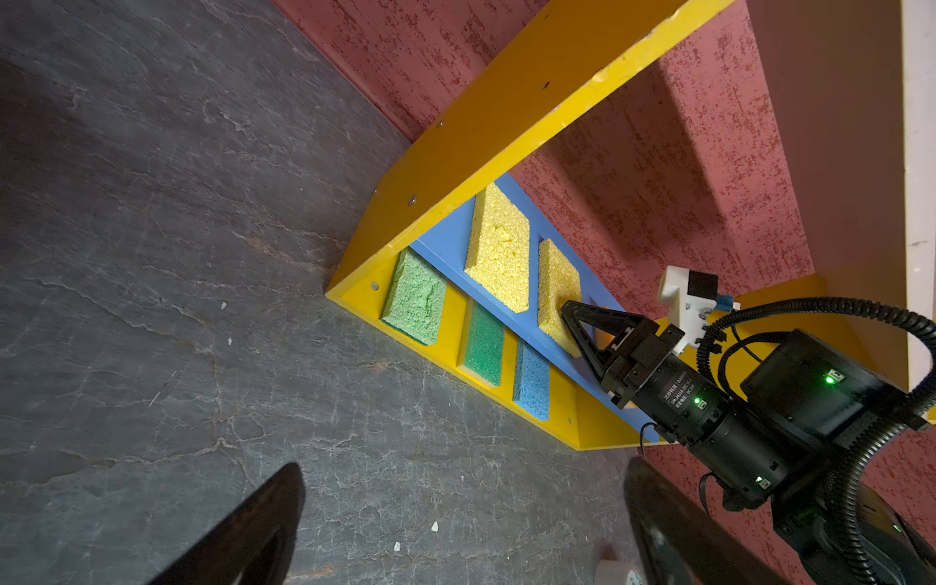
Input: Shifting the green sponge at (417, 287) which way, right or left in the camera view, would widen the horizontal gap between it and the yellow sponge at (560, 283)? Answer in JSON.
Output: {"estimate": "left"}
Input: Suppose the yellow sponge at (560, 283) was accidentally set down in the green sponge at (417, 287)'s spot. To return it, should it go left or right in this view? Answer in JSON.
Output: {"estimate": "right"}
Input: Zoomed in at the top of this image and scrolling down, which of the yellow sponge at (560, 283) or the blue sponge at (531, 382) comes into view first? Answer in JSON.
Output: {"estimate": "the yellow sponge"}
